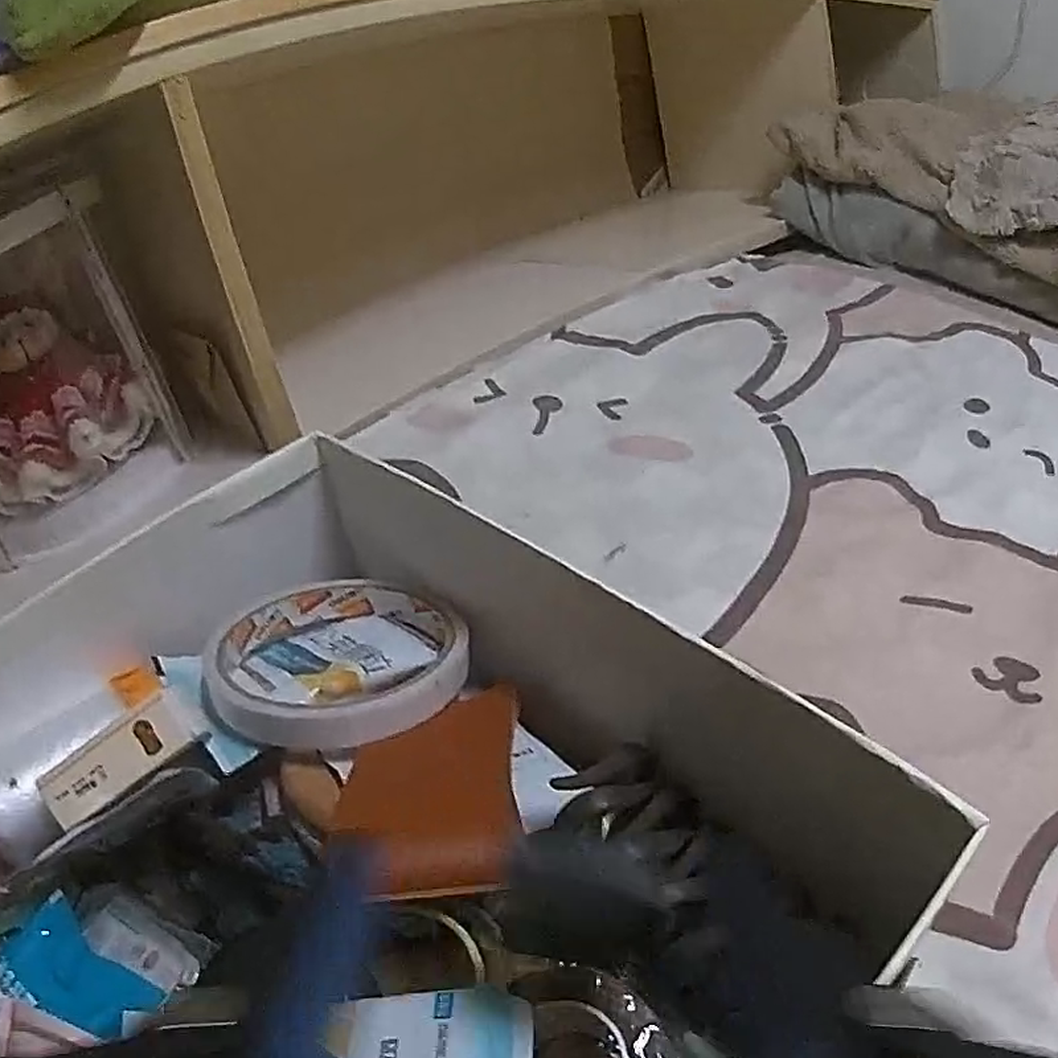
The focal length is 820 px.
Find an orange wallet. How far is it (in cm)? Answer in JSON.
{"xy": [441, 794], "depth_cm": 20.1}
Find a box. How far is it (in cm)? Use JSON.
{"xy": [646, 635], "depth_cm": 20.9}
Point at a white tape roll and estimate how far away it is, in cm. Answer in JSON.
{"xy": [337, 661], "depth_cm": 26.9}
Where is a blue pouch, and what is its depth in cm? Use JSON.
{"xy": [83, 959], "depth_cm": 17.7}
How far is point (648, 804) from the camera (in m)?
0.21
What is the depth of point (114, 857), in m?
0.20
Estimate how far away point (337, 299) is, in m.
0.71
